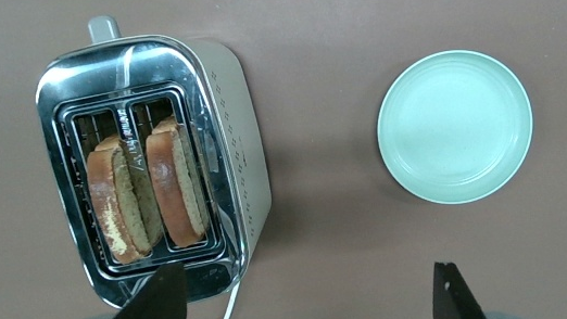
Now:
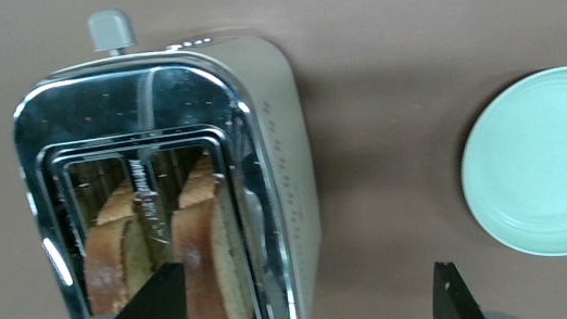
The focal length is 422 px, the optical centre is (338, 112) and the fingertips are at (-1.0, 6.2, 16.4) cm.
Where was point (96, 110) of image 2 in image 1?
[94, 75]
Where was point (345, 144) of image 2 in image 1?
[287, 125]
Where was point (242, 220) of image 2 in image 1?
[197, 151]
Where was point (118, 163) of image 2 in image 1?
[110, 113]
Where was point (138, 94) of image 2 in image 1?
[123, 63]
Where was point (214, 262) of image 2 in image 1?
[177, 171]
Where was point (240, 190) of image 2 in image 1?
[194, 127]
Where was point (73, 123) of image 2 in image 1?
[78, 85]
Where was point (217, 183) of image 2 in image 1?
[179, 124]
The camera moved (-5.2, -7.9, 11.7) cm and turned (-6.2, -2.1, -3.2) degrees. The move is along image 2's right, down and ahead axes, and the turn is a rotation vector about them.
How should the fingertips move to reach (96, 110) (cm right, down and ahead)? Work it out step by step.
Match in image 1: (94, 75)
Lens distortion: small
Without the rotation = (94, 75) rotated by (6.2, 2.1, 3.2) degrees = (114, 16)
Disparity in y = 16 − 110 = -94 px
Pixels from centre = 16 − 112 = -96 px
Depth = (focal length × move down − pixels from centre × move ahead) / disparity = (422 × (-7.9) − (-96) × 11.7) / (-94) = (-3333.8 − (-1123.2)) / (-94) = -2210.6 / (-94) = 23.5 cm
Right of the camera = (x − centre x) × depth / focal length = (96 − 338) × 23.5 / 422 = -13.5 cm
Down from the camera = (y − centre y) × depth / focal length = (110 − 112) × 23.5 / 422 = -0.1 cm
From the fingertips = (right, down, depth) − fingertips = (-13.5, -0.1, 23.5) − (-1.0, 6.2, 16.4) = (-12.5, -6.3, 7.1) cm
Between the fingers? no
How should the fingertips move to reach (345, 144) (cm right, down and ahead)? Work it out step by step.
Match in image 1: (287, 125)
Lens distortion: small
Without the rotation = (287, 125) rotated by (6.2, 2.1, 3.2) degrees = (303, 77)
Disparity in y = 77 − 144 = -67 px
Pixels from centre = 77 − 112 = -35 px
Depth = (focal length × move down − pixels from centre × move ahead) / disparity = (422 × (-7.9) − (-35) × 11.7) / (-67) = (-3333.8 − (-409.5)) / (-67) = -2924.3 / (-67) = 43.6 cm
Right of the camera = (x − centre x) × depth / focal length = (345 − 338) × 43.6 / 422 = 0.7 cm
Down from the camera = (y − centre y) × depth / focal length = (144 − 112) × 43.6 / 422 = 3.3 cm
From the fingertips = (right, down, depth) − fingertips = (0.7, 3.3, 43.6) − (-1.0, 6.2, 16.4) = (1.7, -2.9, 27.2) cm
Between the fingers? no
